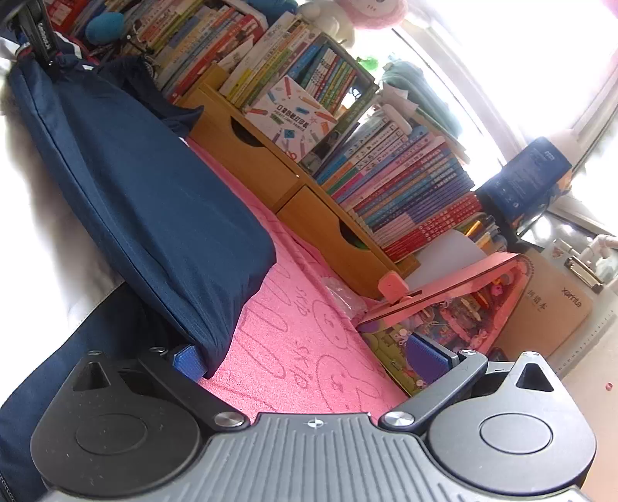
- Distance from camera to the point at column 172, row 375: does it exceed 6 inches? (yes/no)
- No.
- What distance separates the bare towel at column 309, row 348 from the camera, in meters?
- 0.26 meters.
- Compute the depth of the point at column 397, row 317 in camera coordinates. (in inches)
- 14 inches.
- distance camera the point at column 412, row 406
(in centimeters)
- 6 centimeters.
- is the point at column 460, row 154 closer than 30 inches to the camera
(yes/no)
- Yes.
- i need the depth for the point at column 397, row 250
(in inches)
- 20 inches.
